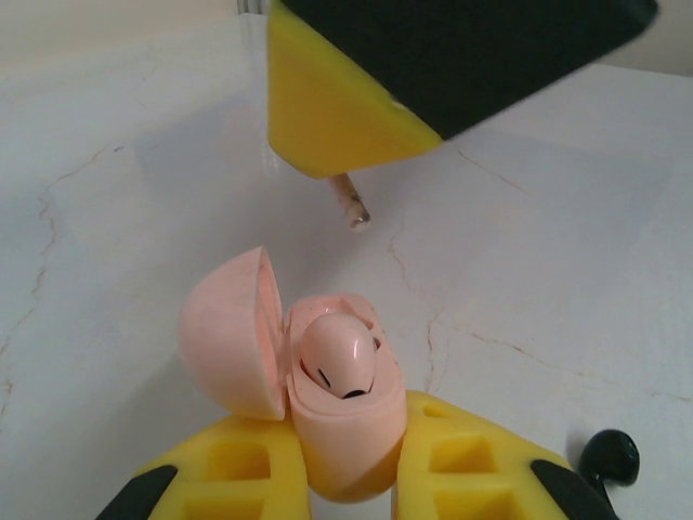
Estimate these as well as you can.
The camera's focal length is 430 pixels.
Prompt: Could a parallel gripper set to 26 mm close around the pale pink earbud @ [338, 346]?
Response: Yes.

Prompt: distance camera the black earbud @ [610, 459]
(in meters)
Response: Approx. 0.125 m.

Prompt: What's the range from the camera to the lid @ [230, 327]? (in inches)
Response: Approx. 2.6 in.

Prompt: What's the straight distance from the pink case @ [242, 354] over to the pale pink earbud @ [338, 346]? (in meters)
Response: Approx. 0.016 m.

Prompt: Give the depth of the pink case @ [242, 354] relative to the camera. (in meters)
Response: Approx. 0.063 m.

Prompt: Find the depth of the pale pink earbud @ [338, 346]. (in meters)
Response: Approx. 0.070 m.

